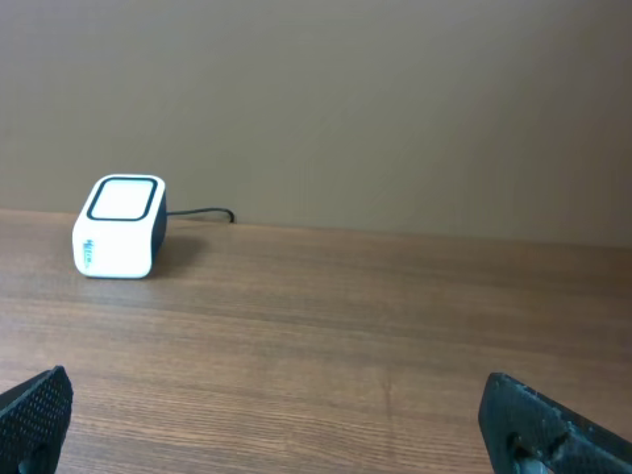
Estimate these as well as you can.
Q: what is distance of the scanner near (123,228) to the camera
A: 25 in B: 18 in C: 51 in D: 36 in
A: B
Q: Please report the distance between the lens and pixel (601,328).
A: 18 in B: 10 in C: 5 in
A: A
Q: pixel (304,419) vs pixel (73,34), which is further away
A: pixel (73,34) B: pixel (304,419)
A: A
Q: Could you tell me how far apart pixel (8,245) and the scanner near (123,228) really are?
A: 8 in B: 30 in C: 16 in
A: A
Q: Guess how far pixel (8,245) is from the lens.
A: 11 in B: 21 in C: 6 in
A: B
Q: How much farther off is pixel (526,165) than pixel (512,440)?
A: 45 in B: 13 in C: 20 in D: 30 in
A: C
